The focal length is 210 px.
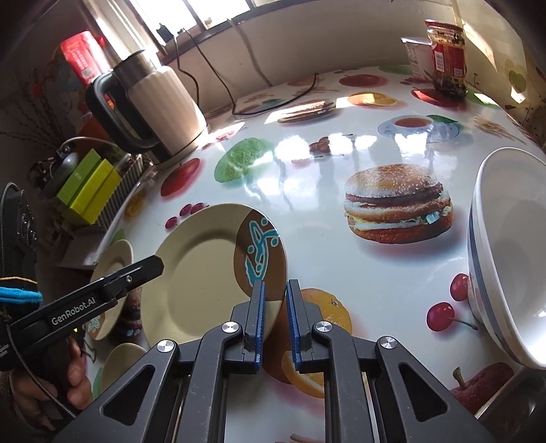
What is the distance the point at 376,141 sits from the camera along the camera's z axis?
189 mm

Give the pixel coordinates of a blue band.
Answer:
(481,286)

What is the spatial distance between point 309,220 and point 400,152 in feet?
0.39

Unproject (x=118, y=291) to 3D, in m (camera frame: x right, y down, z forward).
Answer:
(-0.101, 0.039, 0.107)

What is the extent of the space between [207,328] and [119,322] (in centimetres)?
15.0

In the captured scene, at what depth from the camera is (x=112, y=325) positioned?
0.532 feet

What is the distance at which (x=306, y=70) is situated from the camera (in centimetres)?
40.2

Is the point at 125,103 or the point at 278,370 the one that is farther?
the point at 125,103

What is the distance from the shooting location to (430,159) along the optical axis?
0.494 feet

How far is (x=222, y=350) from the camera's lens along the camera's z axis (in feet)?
0.21

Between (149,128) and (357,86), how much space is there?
14.76 inches

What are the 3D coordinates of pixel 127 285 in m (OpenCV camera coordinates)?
(-0.104, 0.038, 0.121)

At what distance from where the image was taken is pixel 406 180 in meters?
0.15

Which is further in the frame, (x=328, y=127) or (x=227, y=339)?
(x=328, y=127)

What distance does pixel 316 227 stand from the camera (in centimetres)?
16.0

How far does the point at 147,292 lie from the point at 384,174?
24.3 cm

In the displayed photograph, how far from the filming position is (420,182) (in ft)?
0.47

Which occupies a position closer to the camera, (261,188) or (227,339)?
(227,339)
